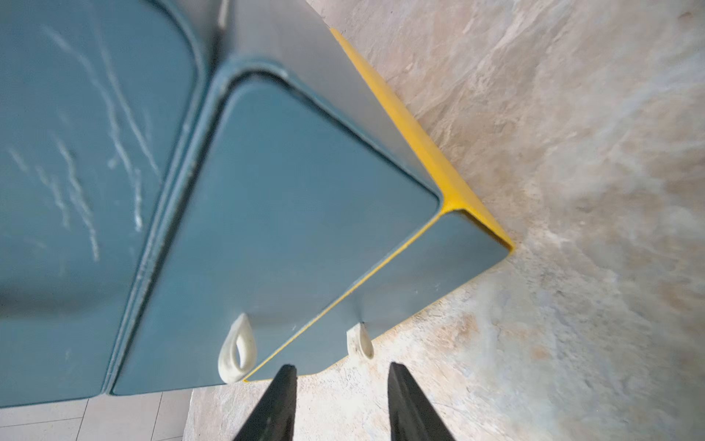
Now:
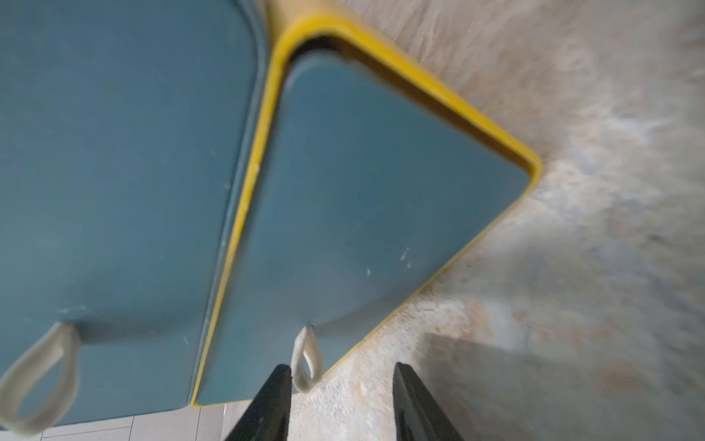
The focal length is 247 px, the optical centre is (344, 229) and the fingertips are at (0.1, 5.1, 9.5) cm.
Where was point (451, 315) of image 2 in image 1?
[453, 320]
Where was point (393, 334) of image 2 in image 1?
[408, 330]
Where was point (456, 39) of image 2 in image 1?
[467, 144]
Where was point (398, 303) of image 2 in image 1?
[415, 311]
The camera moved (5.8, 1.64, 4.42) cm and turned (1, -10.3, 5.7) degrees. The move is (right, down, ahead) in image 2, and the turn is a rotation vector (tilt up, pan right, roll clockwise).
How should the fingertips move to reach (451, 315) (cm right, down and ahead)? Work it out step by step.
In image 1: (453, 320)
Lens distortion: small
With the camera's turn undone = (453, 320) rotated by (-1, 10.3, -5.7) degrees = (522, 320)
Shift in x = 522 - 451 = 71 px
Pixels from centre = 522 - 344 = 178 px
Depth = (focal length · move right - pixels from centre · move ahead) / shift = (247 · 5.8 - 178 · 4.42) / 71 = (1432.6 - 786.76) / 71 = 645.84 / 71 = 9.1 cm
Right of the camera ≈ 3.9 cm
Down from the camera ≈ 2.9 cm
From the fingertips = (right, down, depth) - fingertips = (3.9, 2.9, 9.1) - (0.1, 5.1, 9.5) = (3.8, -2.2, -0.4) cm
Is that point where the fingertips would close? no
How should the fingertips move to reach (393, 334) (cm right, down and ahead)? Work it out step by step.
In image 1: (408, 330)
Lens distortion: small
With the camera's turn undone = (408, 330) rotated by (-1, 10.3, -5.7) degrees = (470, 333)
Shift in x = 470 - 393 = 77 px
Pixels from centre = 470 - 344 = 126 px
Depth = (focal length · move right - pixels from centre · move ahead) / shift = (247 · 5.8 - 126 · 4.42) / 77 = (1432.6 - 556.92) / 77 = 875.68 / 77 = 11.4 cm
Right of the camera ≈ 2.3 cm
Down from the camera ≈ 4.5 cm
From the fingertips = (right, down, depth) - fingertips = (2.3, 4.5, 11.4) - (0.1, 5.1, 9.5) = (2.2, -0.6, 1.9) cm
Is that point where the fingertips would close? no
